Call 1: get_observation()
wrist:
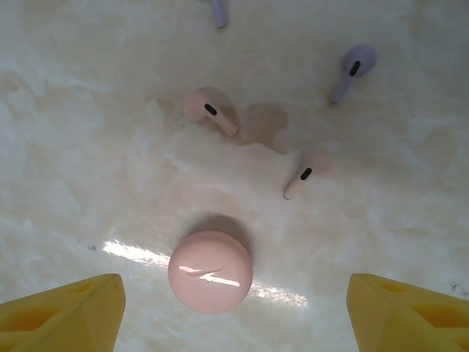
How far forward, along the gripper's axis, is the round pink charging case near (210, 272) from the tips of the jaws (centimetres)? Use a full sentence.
The gripper's remaining advance to be level with the round pink charging case near (210, 272) is 5.3 centimeters.

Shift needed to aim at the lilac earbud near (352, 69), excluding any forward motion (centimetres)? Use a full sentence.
The in-plane displacement between the gripper axis and the lilac earbud near (352, 69) amounts to 6.1 centimeters to the right and 5.9 centimeters up.

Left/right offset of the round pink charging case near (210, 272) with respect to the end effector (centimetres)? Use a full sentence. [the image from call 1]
Taken left-right from the claw, the round pink charging case near (210, 272) is located 1.4 centimeters to the left.

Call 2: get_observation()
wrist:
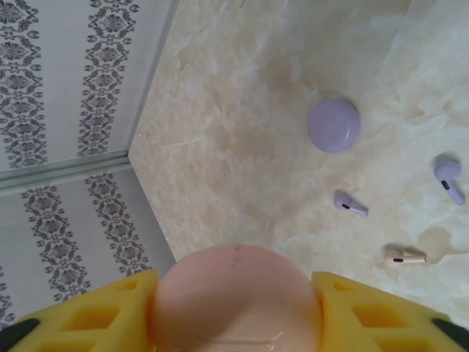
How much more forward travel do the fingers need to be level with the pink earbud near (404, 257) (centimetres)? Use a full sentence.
Along the tool axis, the pink earbud near (404, 257) sits beyond the tool tip by 12.2 centimeters.

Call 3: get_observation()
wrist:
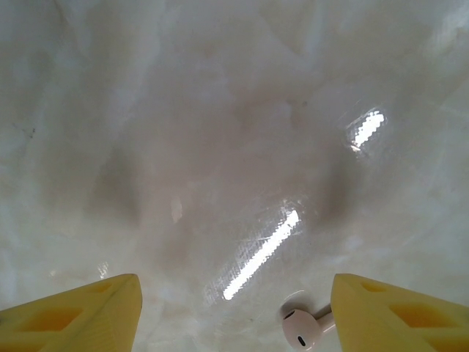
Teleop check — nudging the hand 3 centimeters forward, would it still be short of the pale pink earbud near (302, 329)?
no

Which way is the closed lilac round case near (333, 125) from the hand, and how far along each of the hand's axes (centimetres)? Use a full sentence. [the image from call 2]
To land the fingertips on the closed lilac round case near (333, 125), translate the gripper 8.8 centimeters to the right, 0.4 centimeters up and 18.2 centimeters forward.

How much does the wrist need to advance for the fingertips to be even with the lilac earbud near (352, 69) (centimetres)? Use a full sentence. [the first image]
Moving straight along its axis, the tool tip reaches the level of the lilac earbud near (352, 69) after 8.9 centimeters.

